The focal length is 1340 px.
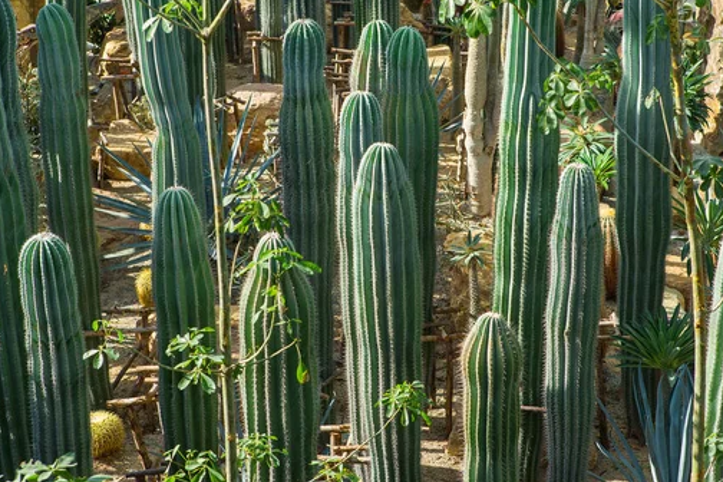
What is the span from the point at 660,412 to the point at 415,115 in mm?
2395

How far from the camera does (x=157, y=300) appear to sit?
23.8 feet

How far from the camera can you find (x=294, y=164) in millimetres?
8576

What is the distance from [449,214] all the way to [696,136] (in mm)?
4053

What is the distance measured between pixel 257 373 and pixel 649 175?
3.17m

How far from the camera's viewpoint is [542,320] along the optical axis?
8112mm

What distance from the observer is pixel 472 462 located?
7.03m

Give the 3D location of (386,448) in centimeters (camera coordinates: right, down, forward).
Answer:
(14, 114, 737)

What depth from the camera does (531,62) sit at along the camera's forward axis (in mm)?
7672

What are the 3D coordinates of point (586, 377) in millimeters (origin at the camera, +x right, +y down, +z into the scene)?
(1263, 771, 7524)

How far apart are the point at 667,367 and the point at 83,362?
12.3 feet

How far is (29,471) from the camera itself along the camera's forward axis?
13.0 ft

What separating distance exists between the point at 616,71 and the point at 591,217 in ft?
5.23

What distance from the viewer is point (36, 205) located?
28.6 ft

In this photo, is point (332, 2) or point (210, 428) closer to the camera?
point (210, 428)

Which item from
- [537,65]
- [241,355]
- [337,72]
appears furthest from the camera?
[337,72]

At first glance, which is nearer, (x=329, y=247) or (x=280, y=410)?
(x=280, y=410)

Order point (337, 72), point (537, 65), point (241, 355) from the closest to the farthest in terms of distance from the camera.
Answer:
1. point (241, 355)
2. point (537, 65)
3. point (337, 72)

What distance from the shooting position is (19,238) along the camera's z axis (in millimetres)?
7520

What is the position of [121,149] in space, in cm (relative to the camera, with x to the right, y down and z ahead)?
(-244, -92, 1363)

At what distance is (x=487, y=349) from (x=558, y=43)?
344 cm

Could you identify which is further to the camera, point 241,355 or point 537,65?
point 537,65

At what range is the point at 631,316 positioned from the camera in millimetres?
8899
